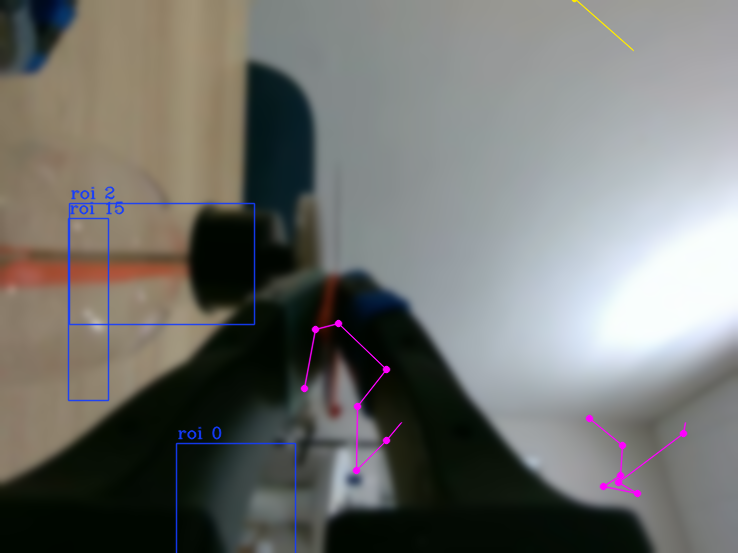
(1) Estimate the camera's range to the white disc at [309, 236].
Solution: The white disc at [309, 236] appears at a camera distance of 14.6 centimeters.
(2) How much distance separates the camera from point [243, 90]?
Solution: In camera coordinates, point [243, 90] has a depth of 54.5 centimeters.
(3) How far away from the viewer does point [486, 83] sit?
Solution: The estimated depth of point [486, 83] from the camera is 101.6 centimeters.
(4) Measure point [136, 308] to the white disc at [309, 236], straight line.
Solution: The distance separating point [136, 308] and the white disc at [309, 236] is roughly 6.5 centimeters.
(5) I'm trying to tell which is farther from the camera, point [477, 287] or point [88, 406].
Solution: When point [477, 287] and point [88, 406] are compared by camera distance, the farther is point [477, 287].
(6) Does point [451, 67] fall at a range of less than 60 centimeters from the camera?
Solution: No.
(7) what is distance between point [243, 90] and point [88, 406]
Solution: The actual distance between point [243, 90] and point [88, 406] is close to 41.0 centimeters.
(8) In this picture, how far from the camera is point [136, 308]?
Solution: In camera coordinates, point [136, 308] has a depth of 15.2 centimeters.
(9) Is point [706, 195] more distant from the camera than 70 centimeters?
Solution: Yes.
